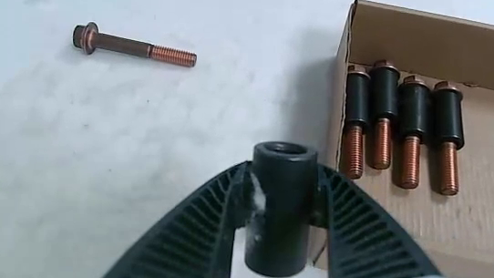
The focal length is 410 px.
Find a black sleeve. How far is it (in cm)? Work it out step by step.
Pixel: (278, 211)
Endpoints: (272, 276), (287, 142)
Apparent size = sqrt((287 - 272)^2 + (276 - 142)^2) = 135 px
Physical size ≈ 4.2 cm
Depth = focal length * physical size / apparent size = 410 * 4.2 / 135 = 12.8 cm
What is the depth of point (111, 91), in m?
0.250
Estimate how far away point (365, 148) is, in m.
0.245
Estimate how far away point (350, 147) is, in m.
0.234
